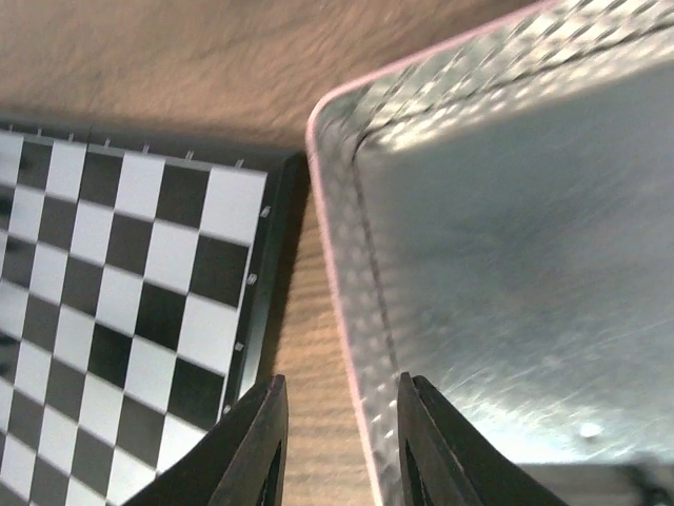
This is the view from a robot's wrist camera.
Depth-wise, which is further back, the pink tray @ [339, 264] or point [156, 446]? point [156, 446]
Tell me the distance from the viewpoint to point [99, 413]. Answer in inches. 9.0in
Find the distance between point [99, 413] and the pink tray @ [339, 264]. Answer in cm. 18.2cm
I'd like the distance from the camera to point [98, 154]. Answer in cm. 23.6cm
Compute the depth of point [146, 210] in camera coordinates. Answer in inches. 8.6in
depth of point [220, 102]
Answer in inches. 8.7in
